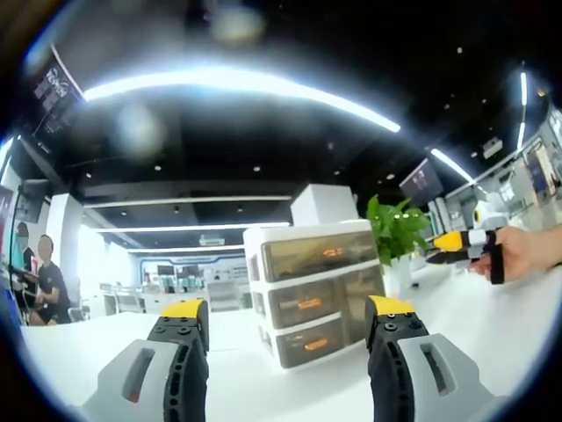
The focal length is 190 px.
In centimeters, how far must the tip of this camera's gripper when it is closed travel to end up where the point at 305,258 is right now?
15.5

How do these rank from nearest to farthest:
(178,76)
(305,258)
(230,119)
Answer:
(305,258), (178,76), (230,119)

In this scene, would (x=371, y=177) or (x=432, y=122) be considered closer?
(x=432, y=122)

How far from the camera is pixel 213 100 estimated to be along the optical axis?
5.814 feet

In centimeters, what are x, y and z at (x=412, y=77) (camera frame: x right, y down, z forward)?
(183.2, -195.4, 165.0)

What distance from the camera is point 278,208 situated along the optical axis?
4.608 m

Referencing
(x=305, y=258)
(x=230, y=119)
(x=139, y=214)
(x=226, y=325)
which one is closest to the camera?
(x=305, y=258)

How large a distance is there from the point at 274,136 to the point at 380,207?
2.258m

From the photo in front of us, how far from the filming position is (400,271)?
1.776 feet

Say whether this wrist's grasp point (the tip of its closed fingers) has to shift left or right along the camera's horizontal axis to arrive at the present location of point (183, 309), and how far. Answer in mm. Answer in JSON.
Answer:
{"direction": "left", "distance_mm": 55}

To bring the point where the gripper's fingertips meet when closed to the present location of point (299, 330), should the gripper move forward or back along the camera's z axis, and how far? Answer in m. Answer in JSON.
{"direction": "forward", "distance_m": 0.105}

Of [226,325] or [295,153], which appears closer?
[226,325]

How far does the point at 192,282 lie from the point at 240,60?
5.168 metres

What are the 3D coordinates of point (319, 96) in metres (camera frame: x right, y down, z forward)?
(0.375, -1.285, 1.726)

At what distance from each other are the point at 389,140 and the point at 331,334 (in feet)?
11.751

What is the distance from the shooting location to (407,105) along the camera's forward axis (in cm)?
212.0

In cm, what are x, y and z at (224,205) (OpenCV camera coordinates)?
(-135.0, -19.2, 401.0)

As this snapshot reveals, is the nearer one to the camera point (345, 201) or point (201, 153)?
point (201, 153)

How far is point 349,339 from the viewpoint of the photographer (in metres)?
0.245

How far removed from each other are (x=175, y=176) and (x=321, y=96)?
250.7cm

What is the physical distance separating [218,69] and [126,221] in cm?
425.5

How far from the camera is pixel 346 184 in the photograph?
153.75 inches

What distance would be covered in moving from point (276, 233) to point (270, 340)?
0.573 ft

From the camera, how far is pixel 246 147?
260.3cm

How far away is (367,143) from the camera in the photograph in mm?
2935

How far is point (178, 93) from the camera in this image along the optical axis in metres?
1.513

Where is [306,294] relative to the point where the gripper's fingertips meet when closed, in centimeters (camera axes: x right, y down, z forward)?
(3.3, 6.7, 12.8)
